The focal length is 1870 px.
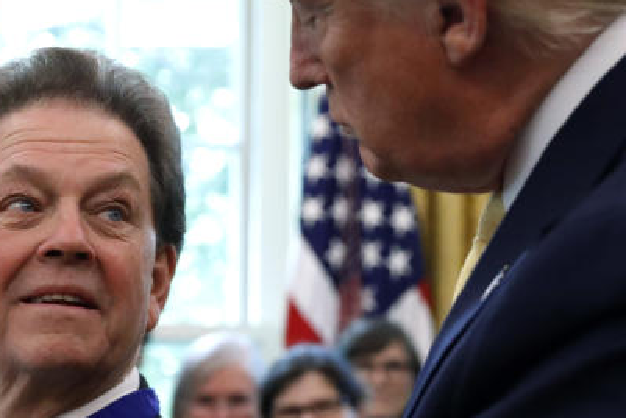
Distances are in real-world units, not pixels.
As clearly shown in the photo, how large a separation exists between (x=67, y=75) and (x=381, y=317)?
189 inches

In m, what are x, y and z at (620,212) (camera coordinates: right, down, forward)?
(0.24, 0.00, 1.47)

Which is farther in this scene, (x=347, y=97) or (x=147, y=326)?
(x=147, y=326)

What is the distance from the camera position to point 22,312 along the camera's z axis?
2.12m

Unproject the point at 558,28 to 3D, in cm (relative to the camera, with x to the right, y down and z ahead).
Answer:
(21, -16, 167)

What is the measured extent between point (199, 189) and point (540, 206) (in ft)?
20.0

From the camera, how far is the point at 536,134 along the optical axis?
5.57ft

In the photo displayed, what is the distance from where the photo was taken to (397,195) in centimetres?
709

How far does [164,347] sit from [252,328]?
37 cm

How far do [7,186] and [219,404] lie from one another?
3.49m

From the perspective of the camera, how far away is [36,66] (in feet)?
7.31

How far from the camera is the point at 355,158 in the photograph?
7165mm

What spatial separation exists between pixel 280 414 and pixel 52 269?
3457 millimetres

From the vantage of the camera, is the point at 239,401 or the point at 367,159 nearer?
the point at 367,159

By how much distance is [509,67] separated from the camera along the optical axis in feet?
5.56

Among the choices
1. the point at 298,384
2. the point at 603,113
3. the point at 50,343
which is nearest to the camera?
the point at 603,113

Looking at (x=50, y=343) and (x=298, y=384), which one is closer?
(x=50, y=343)

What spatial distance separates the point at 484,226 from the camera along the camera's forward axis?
192 cm

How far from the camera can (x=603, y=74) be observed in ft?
5.49

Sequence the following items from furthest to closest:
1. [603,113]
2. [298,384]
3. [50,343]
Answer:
[298,384] > [50,343] > [603,113]

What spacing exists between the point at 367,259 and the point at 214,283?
2.87 feet

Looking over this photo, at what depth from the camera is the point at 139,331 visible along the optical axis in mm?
2197

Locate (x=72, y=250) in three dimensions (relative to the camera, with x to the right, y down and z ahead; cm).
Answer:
(-27, 5, 211)
